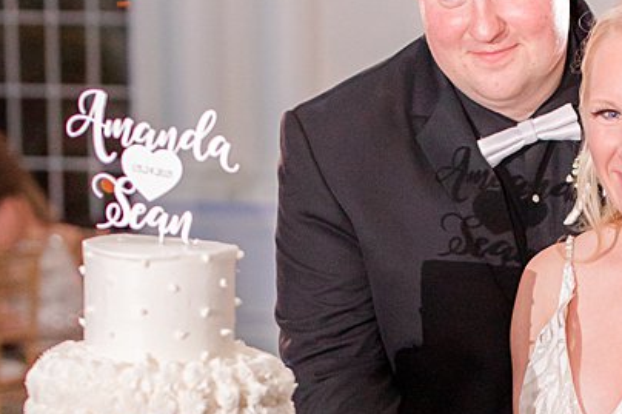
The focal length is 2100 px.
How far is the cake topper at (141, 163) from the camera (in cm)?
219.9
